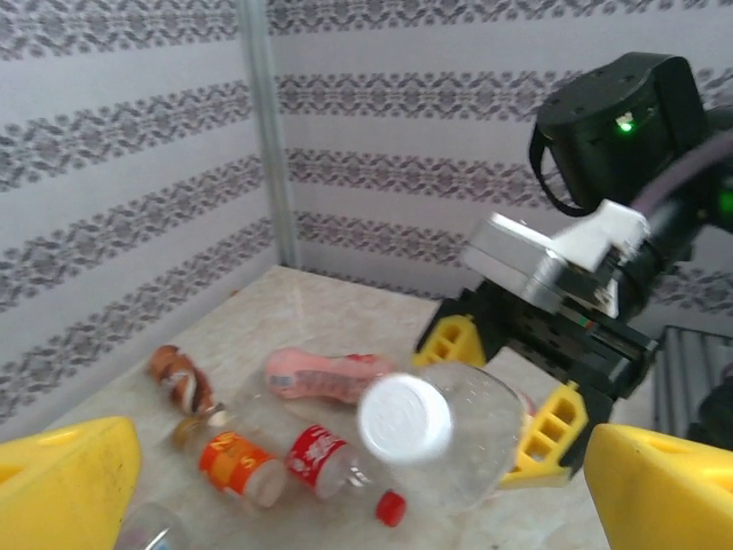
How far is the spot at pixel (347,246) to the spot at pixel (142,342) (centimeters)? Roughly 42.6 cm in a straight line.
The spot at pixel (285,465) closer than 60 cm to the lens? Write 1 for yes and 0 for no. 1
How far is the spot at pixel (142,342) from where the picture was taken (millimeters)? Approximately 735 mm.
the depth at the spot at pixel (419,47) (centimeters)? About 68.7 cm from the camera.
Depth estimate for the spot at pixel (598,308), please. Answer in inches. Close to 8.6 in.
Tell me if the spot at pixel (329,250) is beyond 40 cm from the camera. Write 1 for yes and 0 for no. 1
